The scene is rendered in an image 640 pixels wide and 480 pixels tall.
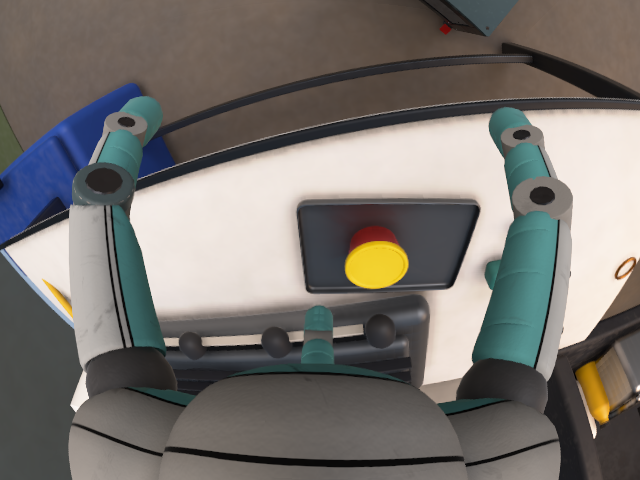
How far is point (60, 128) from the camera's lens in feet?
2.014

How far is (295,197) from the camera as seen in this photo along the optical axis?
434 mm

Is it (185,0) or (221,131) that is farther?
(221,131)

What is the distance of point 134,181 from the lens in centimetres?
9.5

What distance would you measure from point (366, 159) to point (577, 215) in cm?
43.2

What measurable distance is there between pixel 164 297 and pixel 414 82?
1057 mm

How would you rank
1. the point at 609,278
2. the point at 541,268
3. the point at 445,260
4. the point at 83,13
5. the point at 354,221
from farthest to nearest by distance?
1. the point at 83,13
2. the point at 609,278
3. the point at 445,260
4. the point at 354,221
5. the point at 541,268

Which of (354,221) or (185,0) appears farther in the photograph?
(185,0)

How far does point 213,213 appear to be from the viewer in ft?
1.493

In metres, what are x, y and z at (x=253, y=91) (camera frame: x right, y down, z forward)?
(-0.247, -0.552, 1.021)

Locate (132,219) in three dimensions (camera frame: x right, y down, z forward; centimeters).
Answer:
(-33.0, -3.6, 46.5)

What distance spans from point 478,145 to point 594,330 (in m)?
1.047

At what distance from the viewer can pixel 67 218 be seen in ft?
1.466

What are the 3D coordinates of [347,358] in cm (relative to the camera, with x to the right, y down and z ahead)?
(5.3, 22.7, 55.3)

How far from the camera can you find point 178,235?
48.7 centimetres

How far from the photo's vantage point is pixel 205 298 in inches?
23.76

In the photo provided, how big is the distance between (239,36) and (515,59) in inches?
36.31

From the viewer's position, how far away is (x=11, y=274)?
70.16 inches

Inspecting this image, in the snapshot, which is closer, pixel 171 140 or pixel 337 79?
pixel 337 79

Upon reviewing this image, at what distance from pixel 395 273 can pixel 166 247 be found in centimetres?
40.0

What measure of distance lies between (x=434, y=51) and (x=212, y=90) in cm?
83.4

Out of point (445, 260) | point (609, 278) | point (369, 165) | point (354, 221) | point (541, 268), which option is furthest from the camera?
point (609, 278)

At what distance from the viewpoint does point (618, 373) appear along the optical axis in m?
0.671
